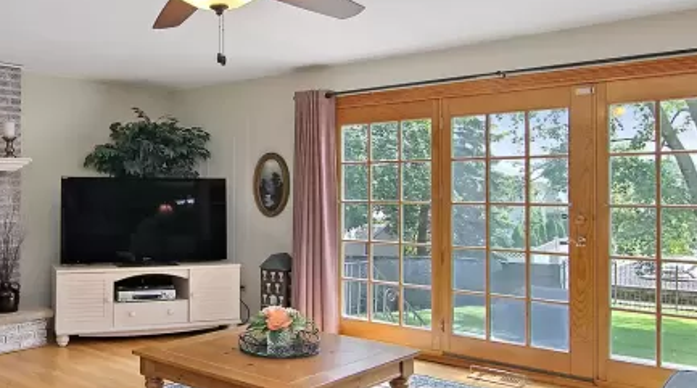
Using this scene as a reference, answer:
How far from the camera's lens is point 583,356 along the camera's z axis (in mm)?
4516

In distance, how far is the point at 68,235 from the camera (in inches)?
205

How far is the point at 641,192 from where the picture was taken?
4386 millimetres

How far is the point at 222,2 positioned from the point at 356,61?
10.0 ft

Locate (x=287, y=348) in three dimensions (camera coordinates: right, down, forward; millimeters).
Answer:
(-301, 730, 3196)

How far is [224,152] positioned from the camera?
619cm

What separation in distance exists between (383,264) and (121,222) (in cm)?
215

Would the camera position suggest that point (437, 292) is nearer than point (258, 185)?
Yes

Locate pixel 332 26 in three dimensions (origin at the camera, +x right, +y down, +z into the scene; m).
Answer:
(-0.12, -1.00, 4.14)

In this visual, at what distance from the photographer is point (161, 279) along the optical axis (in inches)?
223

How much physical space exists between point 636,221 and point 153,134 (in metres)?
3.66

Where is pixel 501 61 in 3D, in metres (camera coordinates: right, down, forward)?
(0.96, -0.86, 4.76)

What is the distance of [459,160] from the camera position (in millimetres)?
4964

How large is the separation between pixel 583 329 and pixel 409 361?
161cm

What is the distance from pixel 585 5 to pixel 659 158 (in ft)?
3.35

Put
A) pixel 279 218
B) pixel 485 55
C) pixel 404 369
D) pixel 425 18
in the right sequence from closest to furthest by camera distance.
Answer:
pixel 404 369
pixel 425 18
pixel 485 55
pixel 279 218

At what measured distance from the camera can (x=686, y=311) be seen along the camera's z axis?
4.28m

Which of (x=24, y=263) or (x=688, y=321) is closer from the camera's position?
(x=688, y=321)

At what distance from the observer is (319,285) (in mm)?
5364

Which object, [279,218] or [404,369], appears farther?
[279,218]

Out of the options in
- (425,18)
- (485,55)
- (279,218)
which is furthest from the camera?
(279,218)

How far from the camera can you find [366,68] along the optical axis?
5.31 m

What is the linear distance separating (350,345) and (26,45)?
9.76 feet
